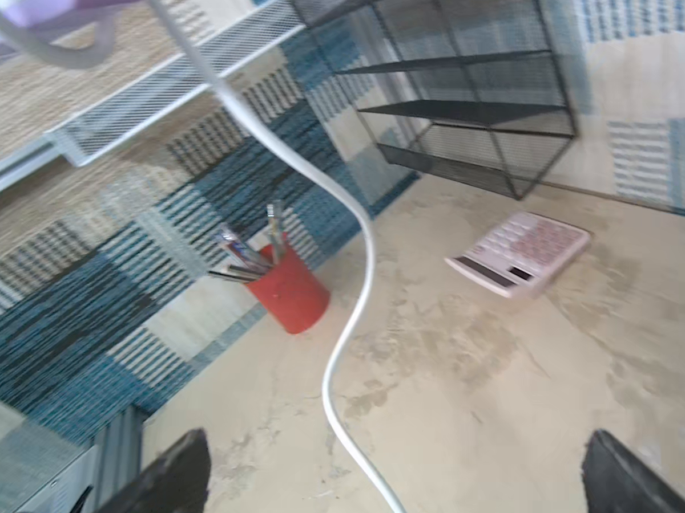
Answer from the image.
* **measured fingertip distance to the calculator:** 42.8cm.
